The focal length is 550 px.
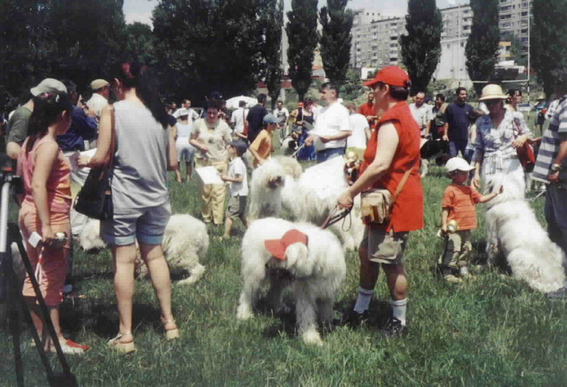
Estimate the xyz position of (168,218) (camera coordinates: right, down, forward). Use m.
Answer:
(-0.88, 0.19, 4.22)

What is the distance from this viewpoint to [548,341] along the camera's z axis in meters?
4.18

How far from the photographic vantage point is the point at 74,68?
9.54 meters

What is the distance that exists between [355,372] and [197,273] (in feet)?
8.98

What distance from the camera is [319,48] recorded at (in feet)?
112

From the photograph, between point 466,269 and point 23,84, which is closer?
point 466,269

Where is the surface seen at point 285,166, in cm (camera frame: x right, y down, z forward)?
(3, -37, 759)

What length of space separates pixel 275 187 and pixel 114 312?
2855 mm

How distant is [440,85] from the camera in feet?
135

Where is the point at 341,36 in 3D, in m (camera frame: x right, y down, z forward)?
(3.40, -9.21, 32.50)

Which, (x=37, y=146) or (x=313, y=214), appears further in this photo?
(x=313, y=214)

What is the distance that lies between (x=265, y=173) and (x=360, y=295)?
2.89 m

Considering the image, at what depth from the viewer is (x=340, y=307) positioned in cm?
509

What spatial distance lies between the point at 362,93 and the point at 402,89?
27289 millimetres

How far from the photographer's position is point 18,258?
14.4 feet

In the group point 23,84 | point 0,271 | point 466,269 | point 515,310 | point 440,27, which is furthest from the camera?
point 440,27

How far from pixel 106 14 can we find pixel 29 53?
5.14m

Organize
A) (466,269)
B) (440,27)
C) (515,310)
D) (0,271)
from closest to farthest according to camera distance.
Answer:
(0,271), (515,310), (466,269), (440,27)

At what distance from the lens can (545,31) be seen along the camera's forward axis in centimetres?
2214

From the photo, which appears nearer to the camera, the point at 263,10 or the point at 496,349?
the point at 496,349

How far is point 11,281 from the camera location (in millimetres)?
2773

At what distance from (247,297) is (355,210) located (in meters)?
2.83

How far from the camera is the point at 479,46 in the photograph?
3025 centimetres
